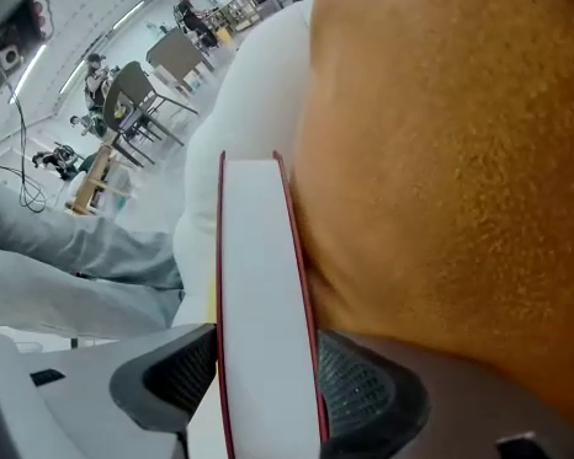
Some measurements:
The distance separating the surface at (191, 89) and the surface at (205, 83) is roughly 0.9 ft.
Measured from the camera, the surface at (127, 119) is 3.5 ft away.
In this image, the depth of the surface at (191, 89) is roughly 6.4 ft.
